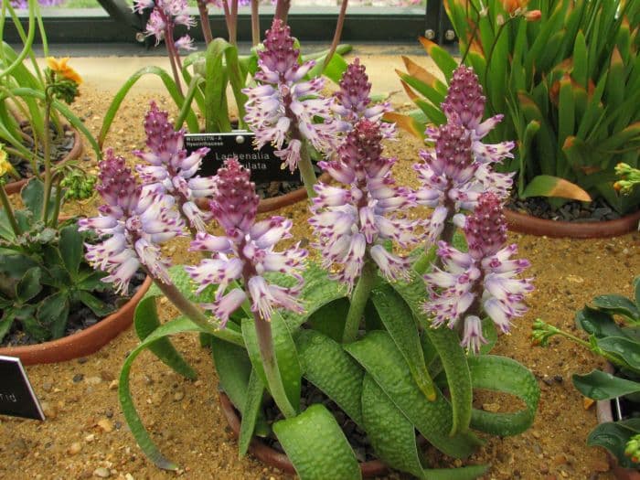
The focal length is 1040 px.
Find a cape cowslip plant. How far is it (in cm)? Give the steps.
Position in the image: (213, 64)
Edges: (114, 95), (348, 46)
Span in pixels = √((348 - 114)² + (95 - 46)²) = 239 px
Actual span ≈ 17.7 cm
Distance from the camera = focal length × actual span / span in pixels = 1040 × 17.7 / 239 = 77.0 cm
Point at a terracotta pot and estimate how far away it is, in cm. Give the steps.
Position in the image: (281, 456)
Edges: (222, 412), (381, 474)
Span in pixels = √((381 - 222)² + (474 - 412)²) = 171 px
Actual span ≈ 9.4 cm
Distance from the camera = focal length × actual span / span in pixels = 1040 × 9.4 / 171 = 57.2 cm
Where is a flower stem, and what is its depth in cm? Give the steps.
Position in the image: (272, 366)
Edges: (256, 313), (286, 417)
Span in pixels = √((286 - 256)² + (417 - 313)²) = 108 px
Actual span ≈ 5.4 cm
Distance from the camera = focal length × actual span / span in pixels = 1040 × 5.4 / 108 = 52.0 cm
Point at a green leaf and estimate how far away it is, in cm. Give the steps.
Position in the image: (443, 350)
Edges: (412, 277), (467, 425)
Span in pixels = √((467 - 412)² + (425 - 277)²) = 158 px
Actual span ≈ 8.0 cm
Distance from the camera = focal length × actual span / span in pixels = 1040 × 8.0 / 158 = 52.7 cm
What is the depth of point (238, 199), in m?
0.438
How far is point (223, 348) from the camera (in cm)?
59.3
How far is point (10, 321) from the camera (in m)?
0.657
